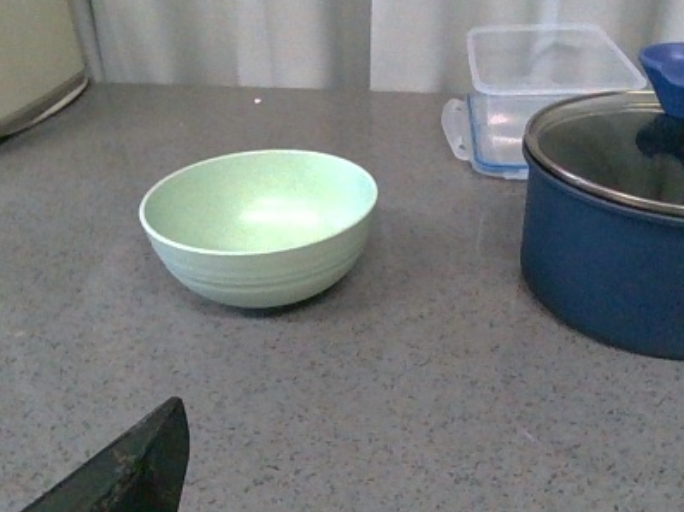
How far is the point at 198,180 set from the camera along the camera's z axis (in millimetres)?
436

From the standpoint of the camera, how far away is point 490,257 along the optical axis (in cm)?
43.3

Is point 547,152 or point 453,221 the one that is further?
point 453,221

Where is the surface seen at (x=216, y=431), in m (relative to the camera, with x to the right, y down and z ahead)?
(-0.056, 0.079, 0.314)

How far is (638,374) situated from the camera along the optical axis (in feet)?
1.079

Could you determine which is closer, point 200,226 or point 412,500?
point 412,500

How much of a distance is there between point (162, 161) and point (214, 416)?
33.2cm

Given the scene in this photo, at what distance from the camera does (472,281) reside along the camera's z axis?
1.346 feet

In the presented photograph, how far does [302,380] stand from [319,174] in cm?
15.3

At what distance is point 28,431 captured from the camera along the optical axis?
0.322m

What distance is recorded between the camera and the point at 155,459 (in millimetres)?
89

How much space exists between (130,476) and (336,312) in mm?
308

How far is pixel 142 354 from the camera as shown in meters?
0.368

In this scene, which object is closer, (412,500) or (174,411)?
(174,411)

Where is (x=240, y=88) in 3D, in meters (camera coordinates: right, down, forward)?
(-0.112, -0.186, 0.779)

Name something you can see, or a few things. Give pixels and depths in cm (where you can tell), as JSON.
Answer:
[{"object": "green bowl", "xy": [259, 226], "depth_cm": 45.2}, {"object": "glass lid", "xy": [676, 173]}]

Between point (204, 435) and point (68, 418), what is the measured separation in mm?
67

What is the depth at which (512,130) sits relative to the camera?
524 millimetres
